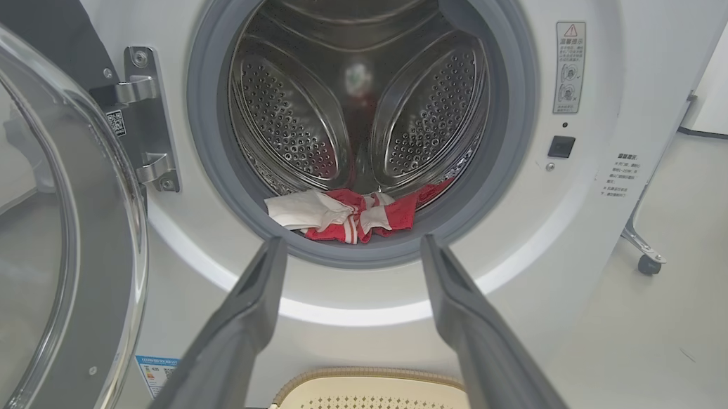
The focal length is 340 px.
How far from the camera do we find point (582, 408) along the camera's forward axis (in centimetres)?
66.2

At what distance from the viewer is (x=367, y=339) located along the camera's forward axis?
0.459 metres

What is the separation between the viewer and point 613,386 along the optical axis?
2.510ft

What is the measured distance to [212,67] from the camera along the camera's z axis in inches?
12.20

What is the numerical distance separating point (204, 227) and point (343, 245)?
6.38 inches

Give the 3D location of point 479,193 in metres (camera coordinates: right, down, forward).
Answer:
(0.123, -0.012, 0.373)

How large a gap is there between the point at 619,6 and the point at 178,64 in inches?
15.01

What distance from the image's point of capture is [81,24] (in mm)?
220

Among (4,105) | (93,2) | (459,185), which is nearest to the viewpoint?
(4,105)

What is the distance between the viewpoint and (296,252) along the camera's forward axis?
1.333ft

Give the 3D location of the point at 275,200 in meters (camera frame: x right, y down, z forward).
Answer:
(-0.100, -0.004, 0.382)

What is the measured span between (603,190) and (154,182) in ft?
1.524

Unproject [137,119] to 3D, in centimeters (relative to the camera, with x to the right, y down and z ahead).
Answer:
(-21.8, -8.2, 31.7)

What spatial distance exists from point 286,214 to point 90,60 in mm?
223

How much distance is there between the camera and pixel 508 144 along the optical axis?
345 mm

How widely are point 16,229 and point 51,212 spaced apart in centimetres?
2.2

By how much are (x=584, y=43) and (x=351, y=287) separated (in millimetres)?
343

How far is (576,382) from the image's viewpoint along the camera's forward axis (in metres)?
0.741

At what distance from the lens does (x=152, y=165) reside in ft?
1.047

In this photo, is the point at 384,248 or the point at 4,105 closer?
the point at 4,105

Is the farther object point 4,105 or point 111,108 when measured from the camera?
point 111,108

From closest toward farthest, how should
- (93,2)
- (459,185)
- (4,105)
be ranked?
(4,105), (93,2), (459,185)

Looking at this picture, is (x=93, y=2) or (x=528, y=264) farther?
(x=528, y=264)
